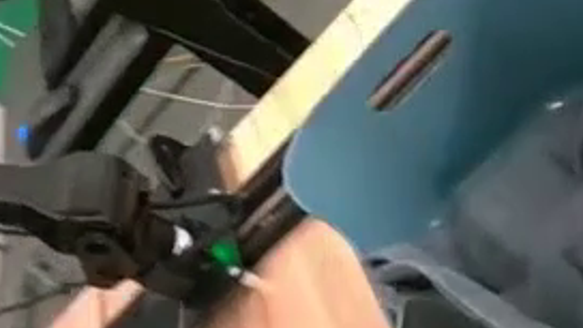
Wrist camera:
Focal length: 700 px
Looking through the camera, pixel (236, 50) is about 97.2 cm away.
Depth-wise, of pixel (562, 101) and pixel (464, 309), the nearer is pixel (464, 309).
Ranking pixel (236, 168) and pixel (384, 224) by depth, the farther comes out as pixel (236, 168).
